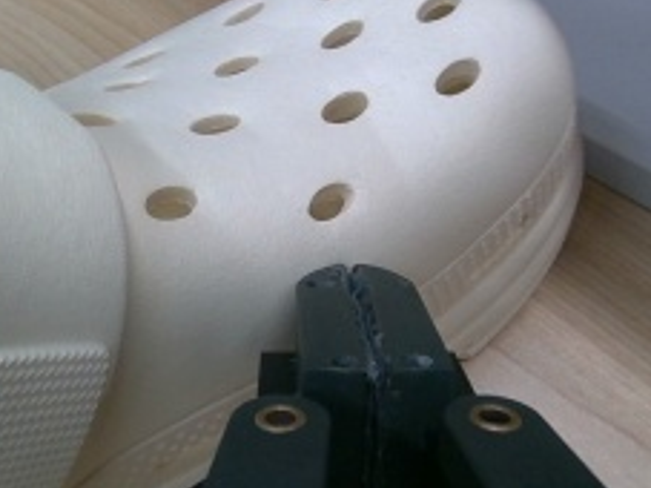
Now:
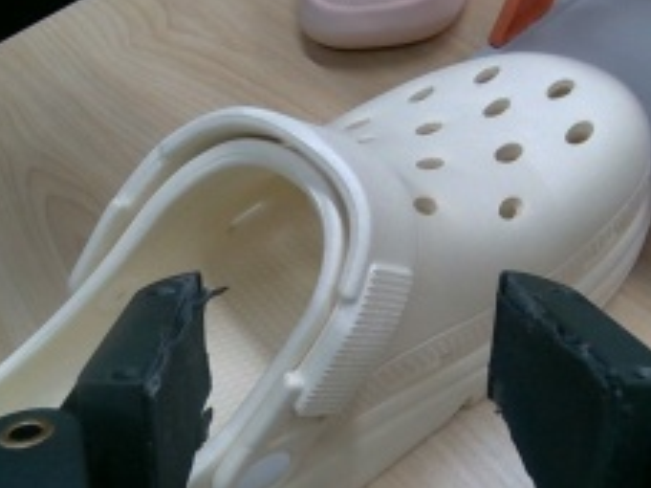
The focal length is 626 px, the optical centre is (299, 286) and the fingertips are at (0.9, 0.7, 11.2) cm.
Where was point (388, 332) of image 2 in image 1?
[61, 450]
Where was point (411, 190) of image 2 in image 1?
[154, 176]
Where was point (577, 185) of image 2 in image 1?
[447, 161]
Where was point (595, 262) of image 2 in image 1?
[487, 270]
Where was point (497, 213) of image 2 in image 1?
[305, 211]
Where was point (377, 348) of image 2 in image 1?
[39, 477]
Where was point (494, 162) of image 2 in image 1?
[319, 122]
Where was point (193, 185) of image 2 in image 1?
out of view
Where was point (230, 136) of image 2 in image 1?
out of view
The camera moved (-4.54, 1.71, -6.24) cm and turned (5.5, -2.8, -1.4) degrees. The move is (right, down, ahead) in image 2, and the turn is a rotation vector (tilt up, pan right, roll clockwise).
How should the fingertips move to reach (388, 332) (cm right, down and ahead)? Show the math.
Match in image 1: (61, 450)
Lens distortion: small
Corrected for the turn = (61, 450) rotated by (-5.5, 2.8, 1.4) degrees = (84, 507)
Parallax in x = 84 - 388 = -304 px
Pixels from centre = 84 - 299 = -215 px
Depth = (focal length · move right - pixels from centre · move ahead) / parallax = (626 · (-4.54) - (-215) · (-6.24)) / (-304) = (-2842.04 - 1341.6) / (-304) = -4183.64 / (-304) = 13.8 cm
Right of the camera = (x - centre x) · depth / focal length = (388 - 299) · 13.8 / 626 = 2.0 cm
Down from the camera = (y - centre y) · depth / focal length = (332 - 286) · 13.8 / 626 = 1.0 cm
Offset = (right, down, depth) - fingertips = (2.0, 1.0, 13.8) - (0.9, 0.7, 11.2) = (1.1, 0.3, 2.6) cm
If I closed now, would that point be between the fingertips? no
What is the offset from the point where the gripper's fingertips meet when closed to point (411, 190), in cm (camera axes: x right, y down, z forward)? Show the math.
Match in image 1: (154, 176)
Lens distortion: small
Corrected for the turn = (154, 176) rotated by (-5.5, 2.8, 1.4) degrees = (189, 235)
Parallax in x = 189 - 411 = -222 px
Pixels from centre = 189 - 299 = -110 px
Depth = (focal length · move right - pixels from centre · move ahead) / parallax = (626 · (-4.54) - (-110) · (-6.24)) / (-222) = (-2842.04 - 686.4) / (-222) = -3528.44 / (-222) = 15.9 cm
Right of the camera = (x - centre x) · depth / focal length = (411 - 299) · 15.9 / 626 = 2.8 cm
Down from the camera = (y - centre y) · depth / focal length = (190 - 286) · 15.9 / 626 = -2.4 cm
Offset = (right, down, depth) - fingertips = (2.8, -2.4, 15.9) - (0.9, 0.7, 11.2) = (1.9, -3.1, 4.7) cm
If I closed now, would that point be between the fingertips? no
